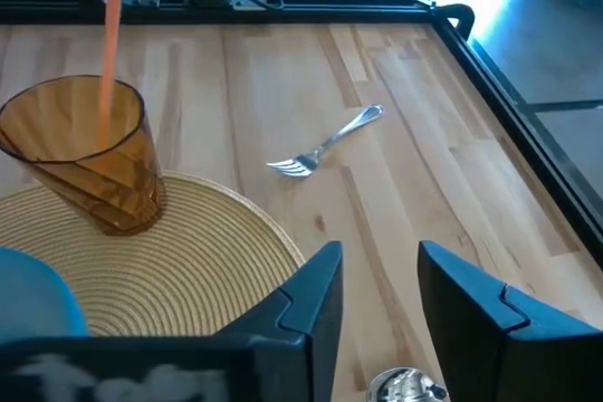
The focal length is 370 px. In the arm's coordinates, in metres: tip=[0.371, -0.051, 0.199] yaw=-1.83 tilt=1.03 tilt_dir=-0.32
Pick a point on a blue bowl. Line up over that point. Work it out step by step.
Blue bowl: at (39, 310)
Going straight down, the gripper lands at: (340, 395)
Gap right in the picture ≈ -0.190 m
Gap up in the picture ≈ 0.029 m
Picture right, in the arm's axes = (cos(yaw), sin(yaw)) = (cos(-1.83), sin(-1.83)) = (-0.256, -0.967)
Picture up, in the arm's axes = (-sin(yaw), cos(yaw)) = (0.967, -0.256)
Move = gap right × picture right + gap up × picture up = -0.190 × (-0.256, -0.967) + 0.029 × (0.967, -0.256) = (0.077, 0.176) m
Goal = tip + move = (0.371, -0.051) + (0.077, 0.176) = (0.448, 0.125) m
Length of the move = √(0.077² + 0.176²) = 0.192 m
Already lined up (within 0.02 m)? 0.192 ≥ 0.02, so no
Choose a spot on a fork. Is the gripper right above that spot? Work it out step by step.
Fork: at (300, 166)
Going straight down, the gripper lands at: (340, 395)
Gap right in the picture ≈ -0.048 m
Gap up in the picture ≈ 0.220 m
Picture right, in the arm's axes = (cos(yaw), sin(yaw)) = (cos(-1.83), sin(-1.83)) = (-0.256, -0.967)
Picture up, in the arm's axes = (-sin(yaw), cos(yaw)) = (0.967, -0.256)
Move = gap right × picture right + gap up × picture up = -0.048 × (-0.256, -0.967) + 0.220 × (0.967, -0.256) = (0.225, -0.010) m
Goal = tip + move = (0.371, -0.051) + (0.225, -0.010) = (0.596, -0.061) m
Length of the move = √(0.225² + (-0.010)²) = 0.225 m
Lined up (within 0.02 m)? 0.225 ≥ 0.02, so no
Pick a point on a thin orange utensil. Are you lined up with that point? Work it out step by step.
Thin orange utensil: at (102, 127)
Going straight down, the gripper lands at: (340, 395)
Gap right in the picture ≈ -0.194 m
Gap up in the picture ≈ 0.162 m
Picture right, in the arm's axes = (cos(yaw), sin(yaw)) = (cos(-1.83), sin(-1.83)) = (-0.256, -0.967)
Picture up, in the arm's axes = (-sin(yaw), cos(yaw)) = (0.967, -0.256)
Move = gap right × picture right + gap up × picture up = -0.194 × (-0.256, -0.967) + 0.162 × (0.967, -0.256) = (0.206, 0.146) m
Goal = tip + move = (0.371, -0.051) + (0.206, 0.146) = (0.577, 0.095) m
Length of the move = √(0.206² + 0.146²) = 0.252 m
Lined up (within 0.02 m)? 0.252 ≥ 0.02, so no
